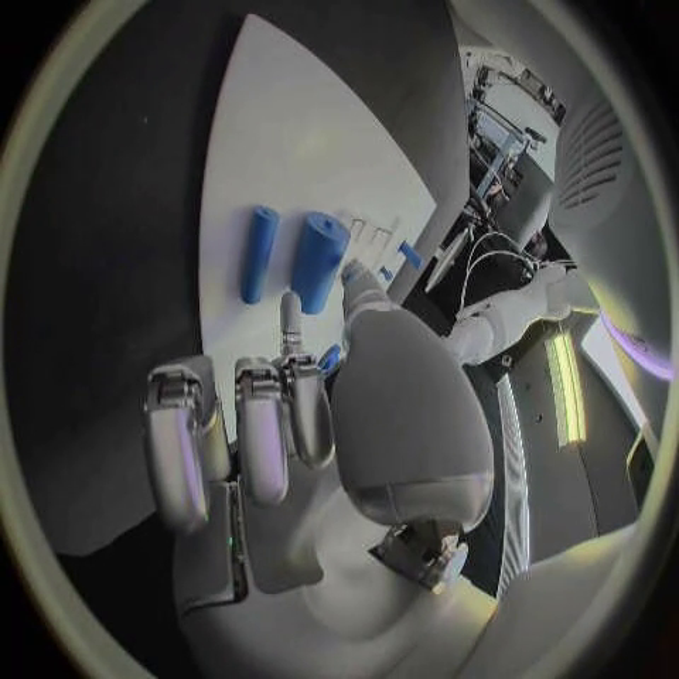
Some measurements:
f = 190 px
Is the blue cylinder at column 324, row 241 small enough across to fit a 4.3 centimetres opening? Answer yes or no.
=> yes
